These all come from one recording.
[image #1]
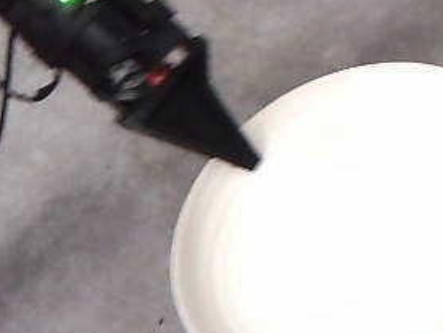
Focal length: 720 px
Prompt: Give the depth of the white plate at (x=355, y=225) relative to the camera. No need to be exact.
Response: 38 cm

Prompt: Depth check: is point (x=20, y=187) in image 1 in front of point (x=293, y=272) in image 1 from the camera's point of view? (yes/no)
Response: No

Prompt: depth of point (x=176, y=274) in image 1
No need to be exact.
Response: 39 cm

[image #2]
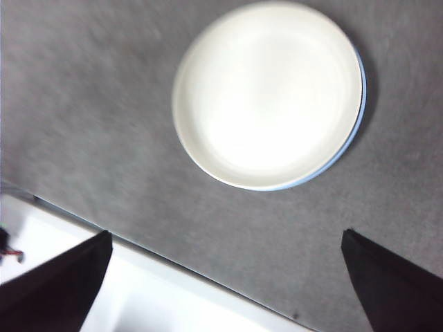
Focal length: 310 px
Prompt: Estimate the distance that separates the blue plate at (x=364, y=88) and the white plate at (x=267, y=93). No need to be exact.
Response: 10 cm

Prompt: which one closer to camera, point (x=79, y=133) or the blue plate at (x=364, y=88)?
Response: The blue plate at (x=364, y=88)

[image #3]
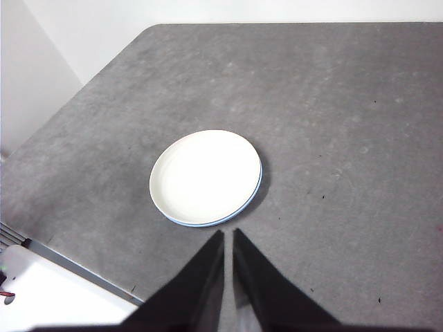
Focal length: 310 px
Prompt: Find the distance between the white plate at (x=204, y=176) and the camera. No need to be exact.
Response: 58 cm

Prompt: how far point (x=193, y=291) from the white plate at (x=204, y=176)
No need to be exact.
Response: 50 cm

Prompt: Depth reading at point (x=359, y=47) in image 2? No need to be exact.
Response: 33 cm

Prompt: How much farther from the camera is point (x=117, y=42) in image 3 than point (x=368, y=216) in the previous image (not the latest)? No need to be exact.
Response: 95 cm

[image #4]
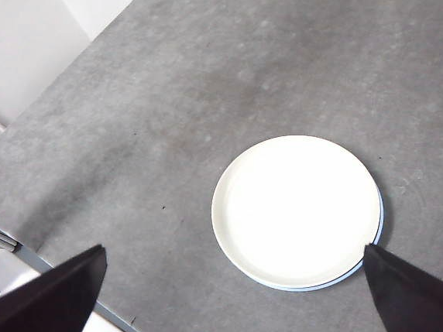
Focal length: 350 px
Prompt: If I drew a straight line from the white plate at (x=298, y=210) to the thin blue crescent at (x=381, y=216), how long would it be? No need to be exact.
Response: 10 cm

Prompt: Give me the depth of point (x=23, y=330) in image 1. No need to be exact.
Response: 57 cm

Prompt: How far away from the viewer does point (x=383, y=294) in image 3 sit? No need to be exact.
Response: 39 cm

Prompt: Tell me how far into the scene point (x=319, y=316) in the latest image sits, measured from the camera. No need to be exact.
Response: 38 cm

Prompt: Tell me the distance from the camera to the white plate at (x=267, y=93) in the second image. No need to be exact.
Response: 36 cm

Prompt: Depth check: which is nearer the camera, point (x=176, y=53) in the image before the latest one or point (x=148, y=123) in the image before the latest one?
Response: Point (x=148, y=123) in the image before the latest one

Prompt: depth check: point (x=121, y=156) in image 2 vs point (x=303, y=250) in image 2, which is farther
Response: Point (x=121, y=156) in image 2

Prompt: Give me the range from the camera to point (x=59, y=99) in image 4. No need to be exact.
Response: 78 cm

